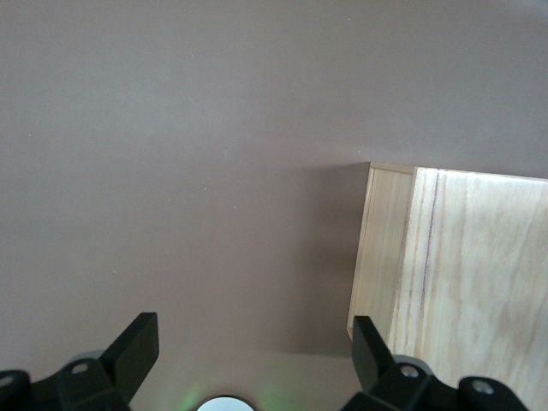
Q1. what is distance of the point at (90, 358) to the camera
A1. 12.6 cm

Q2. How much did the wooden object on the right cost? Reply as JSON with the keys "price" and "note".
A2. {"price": null, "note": "The price can't be told from the photo."}

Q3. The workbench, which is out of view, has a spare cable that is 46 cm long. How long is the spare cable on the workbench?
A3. The spare cable is 46 cm long.

Q4. Can you tell how far the point at (267, 397) is from the camera?
A4. 71.1 cm

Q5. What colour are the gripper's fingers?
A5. The gripper's fingers are black.

Q6. How far off is the point at (237, 106) from whoever took this picture?
A6. 61.1 cm

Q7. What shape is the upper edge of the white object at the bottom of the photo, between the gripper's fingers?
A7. Its upper edge is rounded, like an arc of a circle.

Q8. How far from the camera would you say the box at pixel (453, 265) is?
A8. 44.4 cm

